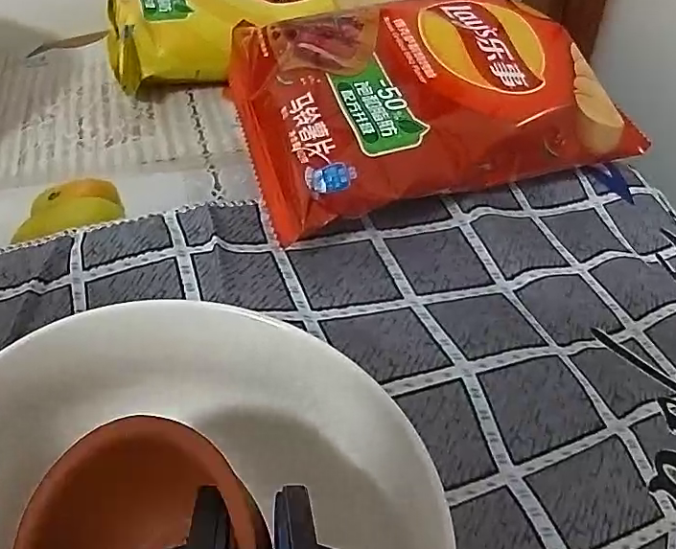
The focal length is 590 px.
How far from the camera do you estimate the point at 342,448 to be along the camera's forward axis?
0.131 meters

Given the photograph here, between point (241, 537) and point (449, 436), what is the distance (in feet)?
0.322

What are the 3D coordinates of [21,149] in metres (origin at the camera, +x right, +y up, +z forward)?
(-0.165, 0.072, 0.278)

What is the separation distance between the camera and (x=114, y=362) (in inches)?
5.41

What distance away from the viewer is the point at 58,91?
0.322 meters

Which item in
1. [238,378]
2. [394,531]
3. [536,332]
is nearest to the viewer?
[394,531]

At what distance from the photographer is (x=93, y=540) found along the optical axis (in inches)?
4.54

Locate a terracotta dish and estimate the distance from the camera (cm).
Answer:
[125, 526], 11.9 cm

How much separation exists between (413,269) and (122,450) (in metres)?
0.147

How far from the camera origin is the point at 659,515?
0.509 ft

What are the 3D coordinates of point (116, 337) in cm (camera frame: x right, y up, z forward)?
(-5.4, -1.5, 13.7)

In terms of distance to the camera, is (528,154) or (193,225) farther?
(528,154)

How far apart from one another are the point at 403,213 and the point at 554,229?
74mm

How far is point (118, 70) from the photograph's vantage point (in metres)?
0.294

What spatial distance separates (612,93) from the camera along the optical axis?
18.26 inches

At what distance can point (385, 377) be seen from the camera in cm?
19.3

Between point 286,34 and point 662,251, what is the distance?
0.677ft

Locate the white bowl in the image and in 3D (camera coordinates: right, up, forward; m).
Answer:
[164,362], at (-0.043, -0.022, 0.140)

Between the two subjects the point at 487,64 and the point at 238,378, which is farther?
the point at 487,64
